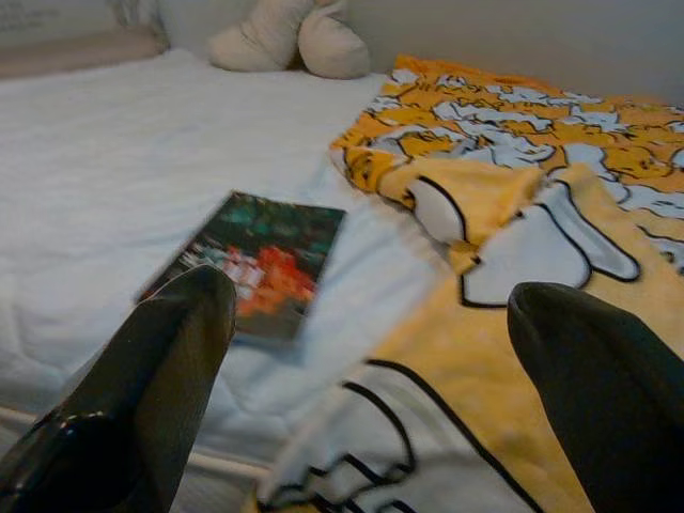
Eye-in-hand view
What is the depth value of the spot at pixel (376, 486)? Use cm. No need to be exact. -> 30 cm
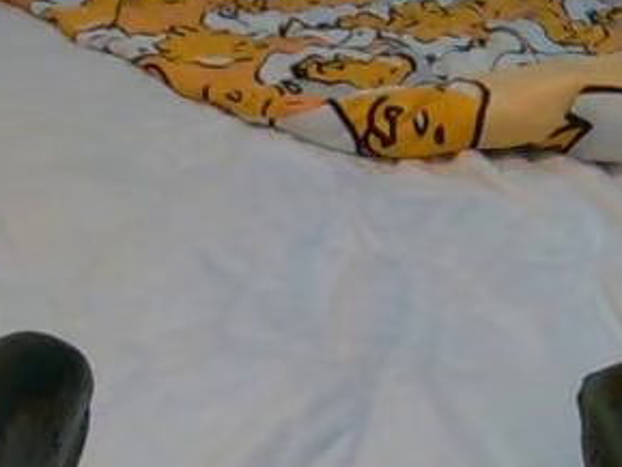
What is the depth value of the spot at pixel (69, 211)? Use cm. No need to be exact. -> 56 cm
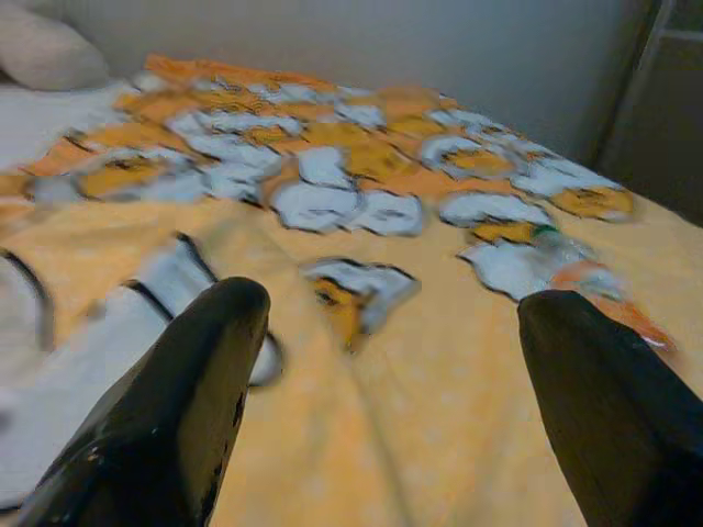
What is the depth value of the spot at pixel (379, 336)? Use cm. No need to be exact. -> 32 cm
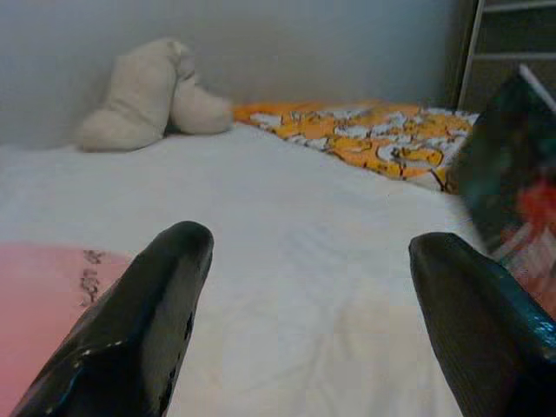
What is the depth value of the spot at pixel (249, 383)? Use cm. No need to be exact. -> 30 cm
